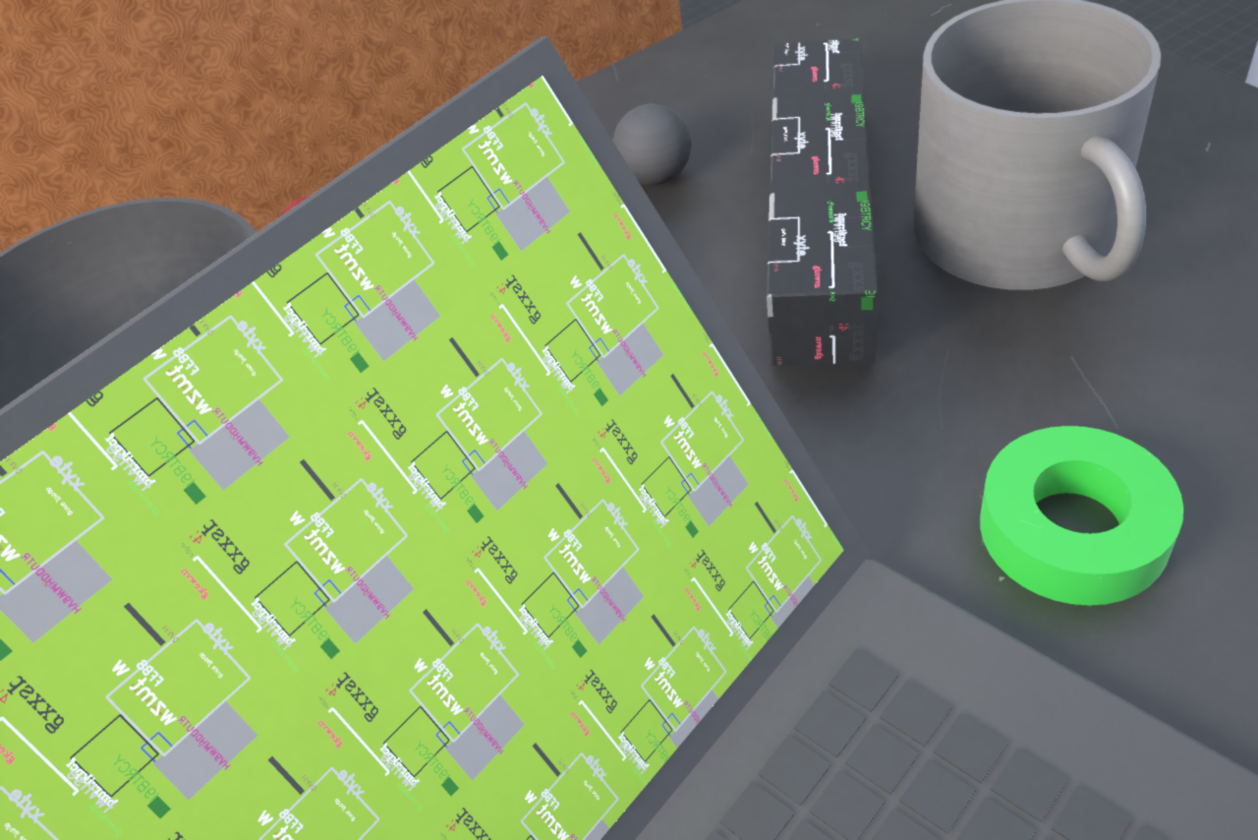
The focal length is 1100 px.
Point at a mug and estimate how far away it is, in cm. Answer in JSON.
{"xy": [1034, 167], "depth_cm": 43.0}
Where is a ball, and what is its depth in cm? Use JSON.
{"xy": [654, 143], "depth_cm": 53.5}
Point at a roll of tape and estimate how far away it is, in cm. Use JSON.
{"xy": [1074, 555], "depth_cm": 36.5}
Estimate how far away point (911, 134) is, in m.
0.563
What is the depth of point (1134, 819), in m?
0.313
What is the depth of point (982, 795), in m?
0.324
